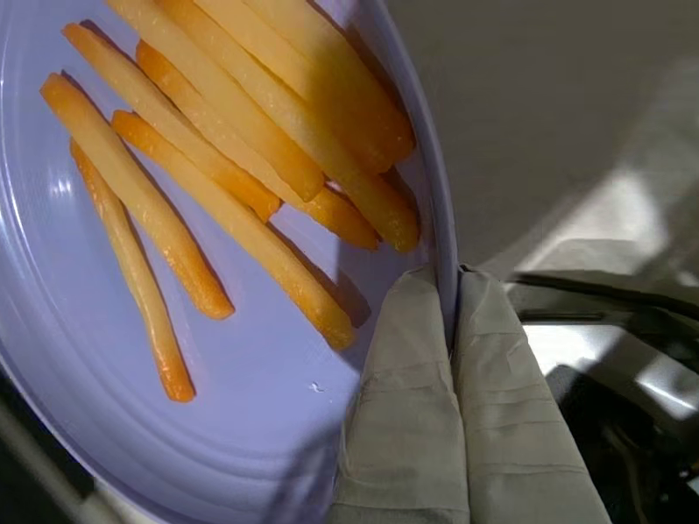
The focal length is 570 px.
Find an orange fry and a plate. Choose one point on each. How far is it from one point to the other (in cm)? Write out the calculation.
Orange fry: at (78, 115), depth ≈ 16.5 cm
Plate: at (218, 461), depth ≈ 18.0 cm
Offset across the image ≈ 11.2 cm
Depth offset = 18.0 - 16.5 = 1.5 cm
Straight-line distance = sqrt(offset across the image^2 + depth offset^2) = sqrt(11.2^2 + 1.5^2) = 11.3 cm
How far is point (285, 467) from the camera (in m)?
0.169
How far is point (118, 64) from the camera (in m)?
0.156
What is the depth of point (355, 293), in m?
0.147
